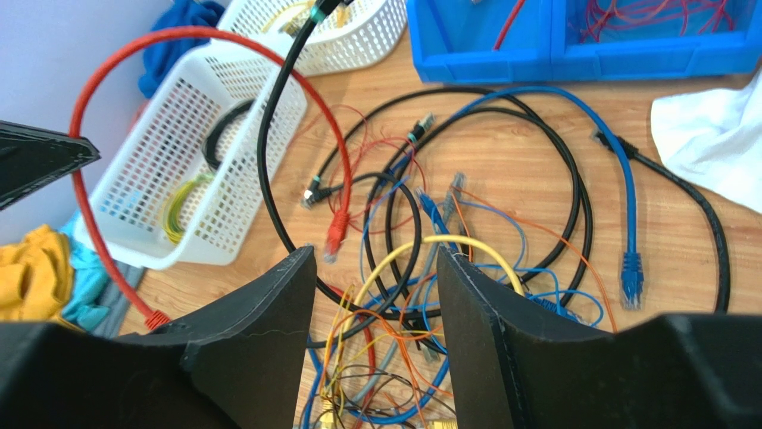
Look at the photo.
Measured against the blue plastic crate near (x=551, y=51), the white cloth near (x=705, y=123) falls to the right in the image.
The vertical direction in the picture that takes the blue plastic crate near (x=551, y=51) to the white cloth near (x=705, y=123) is down.
